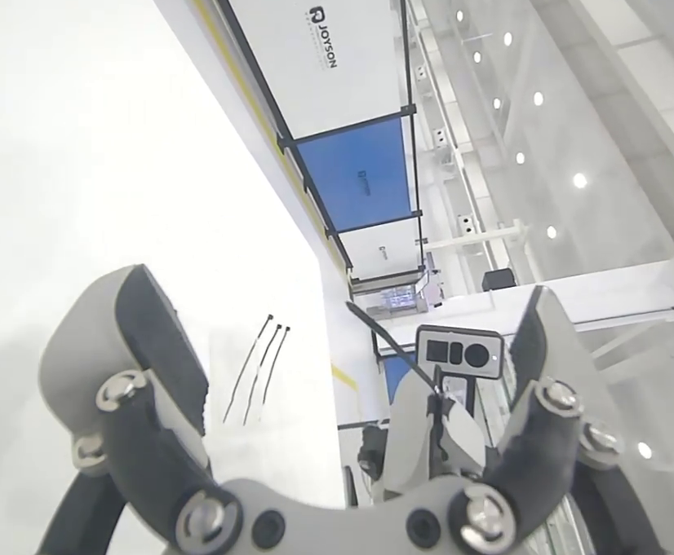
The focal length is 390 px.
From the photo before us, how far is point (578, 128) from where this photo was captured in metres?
3.70

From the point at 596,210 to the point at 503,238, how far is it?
1.29 metres

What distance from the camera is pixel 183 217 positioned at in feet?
1.07

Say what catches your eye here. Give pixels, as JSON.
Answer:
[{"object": "zip tie", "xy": [394, 346]}]

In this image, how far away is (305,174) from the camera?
8.513ft

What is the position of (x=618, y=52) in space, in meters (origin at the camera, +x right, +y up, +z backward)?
(2.376, 1.909, -3.011)

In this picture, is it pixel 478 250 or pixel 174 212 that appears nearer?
pixel 174 212

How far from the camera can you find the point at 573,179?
12.879ft

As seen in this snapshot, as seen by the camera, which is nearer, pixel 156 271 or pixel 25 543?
pixel 25 543

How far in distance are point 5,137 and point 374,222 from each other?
111.96 inches

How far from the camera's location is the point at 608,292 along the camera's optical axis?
258.3 centimetres

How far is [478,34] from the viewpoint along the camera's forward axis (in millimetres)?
5085

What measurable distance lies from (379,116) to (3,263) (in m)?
2.28

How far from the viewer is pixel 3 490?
153 millimetres

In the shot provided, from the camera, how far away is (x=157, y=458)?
6.9cm

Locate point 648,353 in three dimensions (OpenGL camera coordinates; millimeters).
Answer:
(2775, -671, -3262)

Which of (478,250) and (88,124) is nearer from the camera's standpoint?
(88,124)

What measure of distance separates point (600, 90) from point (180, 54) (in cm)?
440.8
